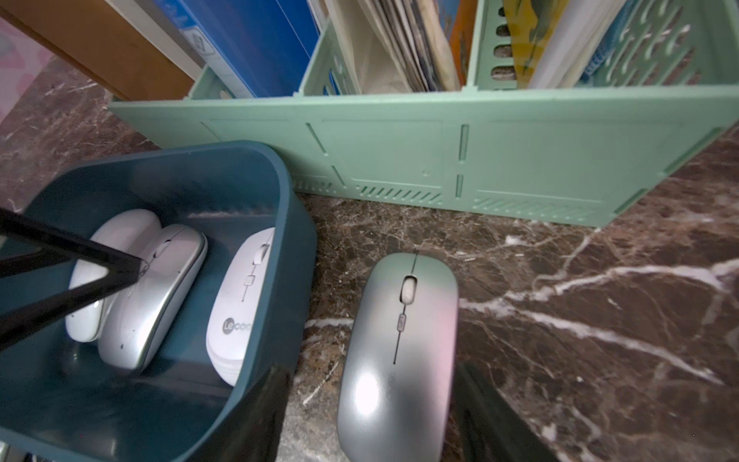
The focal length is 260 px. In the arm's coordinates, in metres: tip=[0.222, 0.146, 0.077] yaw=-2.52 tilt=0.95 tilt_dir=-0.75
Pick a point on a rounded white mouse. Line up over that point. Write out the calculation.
Rounded white mouse: at (237, 299)
Going straight down, the gripper lands at: (391, 377)
Gap right in the picture ≈ -0.094 m
Gap up in the picture ≈ 0.040 m
Picture right, in the arm's axes = (cos(yaw), sin(yaw)) = (cos(-2.52), sin(-2.52)) = (-0.813, -0.582)
Picture up, in the arm's axes = (-sin(yaw), cos(yaw)) = (0.582, -0.813)
Move = gap right × picture right + gap up × picture up = -0.094 × (-0.813, -0.582) + 0.040 × (0.582, -0.813) = (0.100, 0.022) m
Goal = tip + move = (0.222, 0.146) + (0.100, 0.022) = (0.322, 0.168) m
Distance to move = √(0.100² + 0.022²) = 0.102 m
Lined up before moving (within 0.02 m)? 0.102 ≥ 0.02, so no
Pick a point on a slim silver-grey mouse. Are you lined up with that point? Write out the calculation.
Slim silver-grey mouse: at (144, 307)
Going straight down, the gripper lands at: (391, 377)
Gap right in the picture ≈ -0.180 m
Gap up in the picture ≈ 0.041 m
Picture right, in the arm's axes = (cos(yaw), sin(yaw)) = (cos(-2.52), sin(-2.52)) = (-0.813, -0.582)
Picture up, in the arm's axes = (-sin(yaw), cos(yaw)) = (0.582, -0.813)
Move = gap right × picture right + gap up × picture up = -0.180 × (-0.813, -0.582) + 0.041 × (0.582, -0.813) = (0.170, 0.071) m
Goal = tip + move = (0.222, 0.146) + (0.170, 0.071) = (0.392, 0.217) m
Distance to move = √(0.170² + 0.071²) = 0.184 m
Lined up (within 0.02 m)? 0.184 ≥ 0.02, so no
